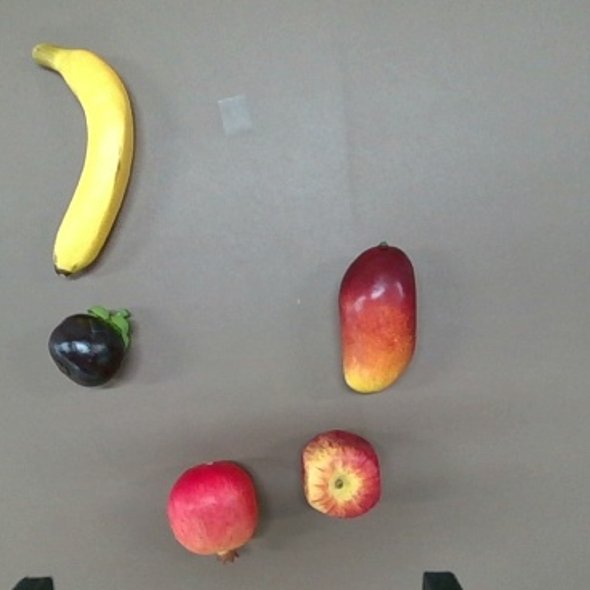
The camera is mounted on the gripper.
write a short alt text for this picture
five assorted fruits laid out on a plain grey-brown surface, seen from above.
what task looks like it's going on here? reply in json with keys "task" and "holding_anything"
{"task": "probably picking up or sorting fruit, not clear which", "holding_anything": false}
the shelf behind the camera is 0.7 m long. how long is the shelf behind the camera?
the shelf is 0.7 m long.
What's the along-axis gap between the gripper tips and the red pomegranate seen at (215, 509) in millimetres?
333 millimeters
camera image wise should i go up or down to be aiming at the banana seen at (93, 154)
up
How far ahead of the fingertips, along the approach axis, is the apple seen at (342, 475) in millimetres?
329 millimeters
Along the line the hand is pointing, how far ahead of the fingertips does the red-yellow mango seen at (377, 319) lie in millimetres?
331 millimeters
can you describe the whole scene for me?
several pieces of fruit, possibly fake ones, are spread out on a plain grey-brown surface: a banana, a dark mangosteen with green leaves, a red and yellow mango, a pomegranate and an apple. there's also a small pale square patch on the surface, and two dark tips poke in at the bottom edge, probably the gripper's.
